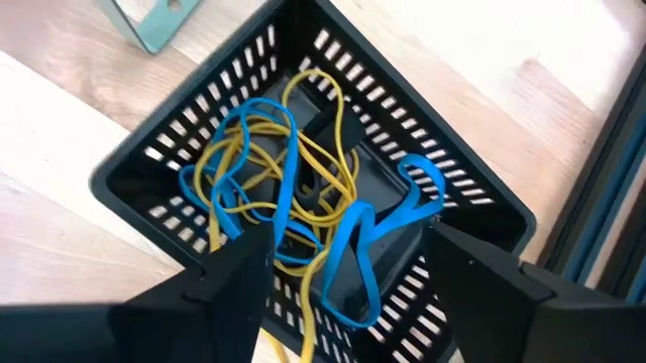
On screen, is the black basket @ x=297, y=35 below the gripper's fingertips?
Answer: no
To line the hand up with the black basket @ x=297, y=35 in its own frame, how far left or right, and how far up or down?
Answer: 22 millimetres left and 65 millimetres up
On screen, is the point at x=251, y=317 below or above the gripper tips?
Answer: below
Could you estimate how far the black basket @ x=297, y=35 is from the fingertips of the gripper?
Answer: about 95 millimetres
